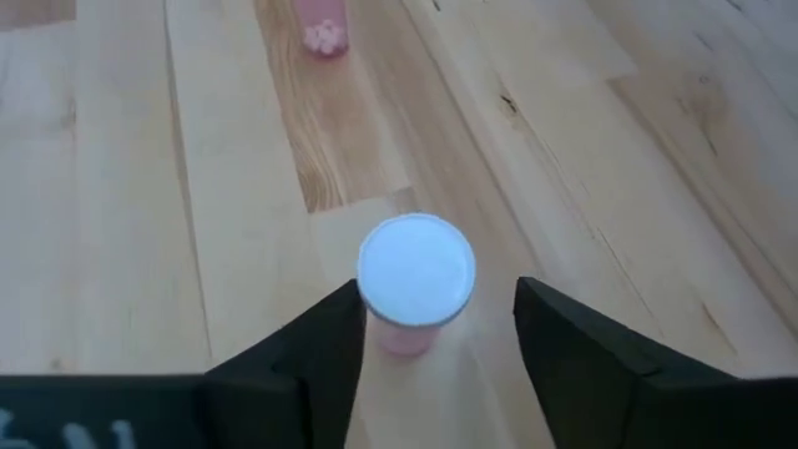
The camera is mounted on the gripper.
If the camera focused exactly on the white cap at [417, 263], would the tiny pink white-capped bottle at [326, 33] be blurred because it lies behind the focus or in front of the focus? behind the focus
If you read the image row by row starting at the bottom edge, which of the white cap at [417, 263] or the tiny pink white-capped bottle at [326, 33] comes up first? the white cap
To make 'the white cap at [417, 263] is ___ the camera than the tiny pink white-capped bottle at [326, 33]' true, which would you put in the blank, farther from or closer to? closer to
